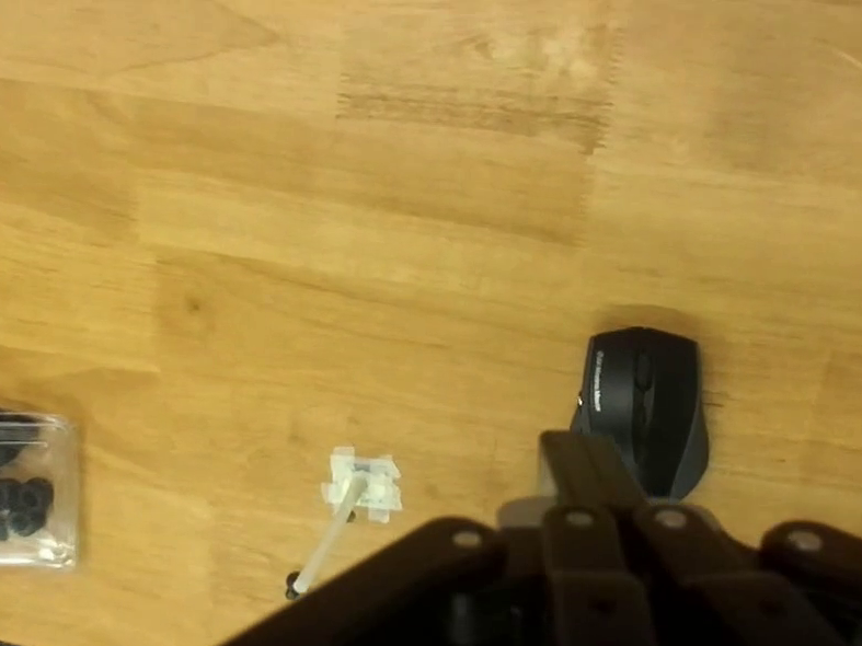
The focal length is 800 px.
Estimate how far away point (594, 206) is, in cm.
40.4
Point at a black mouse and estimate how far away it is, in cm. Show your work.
Position in the image: (639, 394)
Opposite edges: (579, 396), (705, 425)
Apparent size = √((705 − 579)² + (425 − 396)²) = 129 px
Actual size ≈ 6.6 cm
Depth = focal length × actual size ÷ apparent size = 800 × 6.6 ÷ 129 = 40.9 cm
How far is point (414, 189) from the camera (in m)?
0.420
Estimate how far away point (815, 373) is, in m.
0.407
